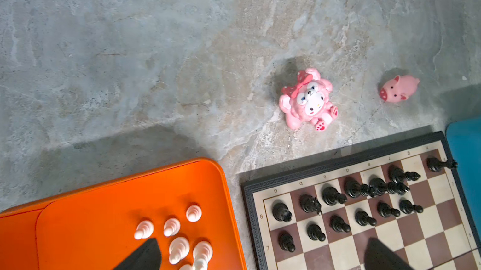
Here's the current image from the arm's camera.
Measured from the gripper's fingertips, the closer of the pink pig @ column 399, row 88 and the pink figurine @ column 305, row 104 is the pink figurine.
Horizontally in the image, the pink pig is, relative to the orange tray @ column 53, row 244, to the right.
Vertical direction in the photo, the pink figurine to the orange tray @ column 53, row 244: down.
